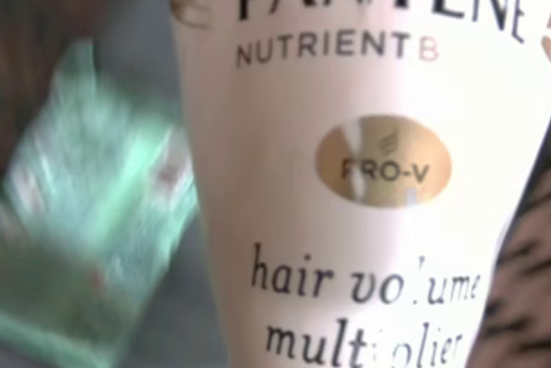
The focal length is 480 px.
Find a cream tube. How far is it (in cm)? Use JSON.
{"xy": [370, 80], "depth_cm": 4.8}
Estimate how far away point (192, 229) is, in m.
0.24
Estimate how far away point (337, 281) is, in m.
0.05
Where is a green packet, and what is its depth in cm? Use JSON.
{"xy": [48, 280], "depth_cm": 21.0}
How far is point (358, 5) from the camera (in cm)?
4.6
